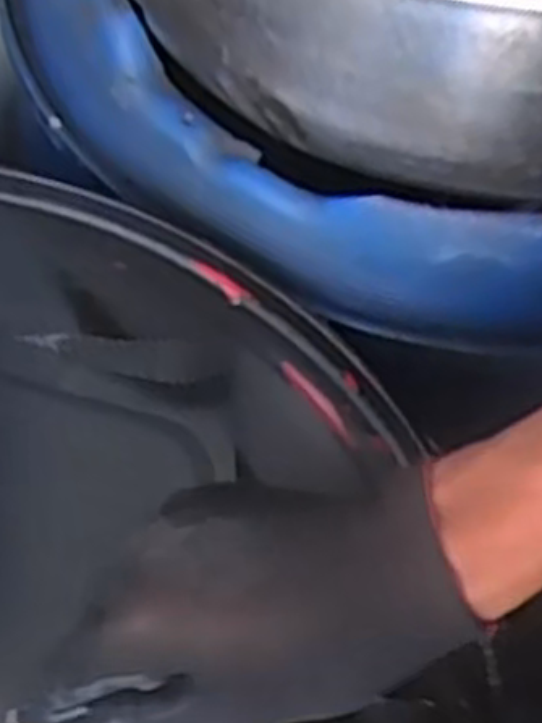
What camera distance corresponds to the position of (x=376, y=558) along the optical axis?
393mm

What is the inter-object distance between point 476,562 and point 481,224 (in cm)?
23.9

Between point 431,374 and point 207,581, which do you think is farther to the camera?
point 431,374

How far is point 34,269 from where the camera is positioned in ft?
1.93

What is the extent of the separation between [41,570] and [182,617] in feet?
0.45

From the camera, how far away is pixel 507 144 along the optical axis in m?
0.53

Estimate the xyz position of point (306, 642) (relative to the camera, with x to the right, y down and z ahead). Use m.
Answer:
(0.012, 0.094, 0.390)

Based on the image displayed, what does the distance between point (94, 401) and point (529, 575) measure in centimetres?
23.0

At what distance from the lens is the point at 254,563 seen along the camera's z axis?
39.0 centimetres

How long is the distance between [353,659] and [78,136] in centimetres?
35.6

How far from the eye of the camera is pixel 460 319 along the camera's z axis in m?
0.60

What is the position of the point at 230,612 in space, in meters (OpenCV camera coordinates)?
(-0.013, 0.082, 0.381)

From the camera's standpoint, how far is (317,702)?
16.01 inches

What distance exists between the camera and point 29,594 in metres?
0.49

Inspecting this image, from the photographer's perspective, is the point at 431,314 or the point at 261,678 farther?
the point at 431,314

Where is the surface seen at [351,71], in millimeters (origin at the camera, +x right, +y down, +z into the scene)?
(32, -118, 518)

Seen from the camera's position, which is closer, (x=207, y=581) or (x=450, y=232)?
(x=207, y=581)

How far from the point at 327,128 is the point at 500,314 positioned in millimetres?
128

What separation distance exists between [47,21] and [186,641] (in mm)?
419

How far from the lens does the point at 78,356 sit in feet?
1.82

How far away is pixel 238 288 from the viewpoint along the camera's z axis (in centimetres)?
59.8
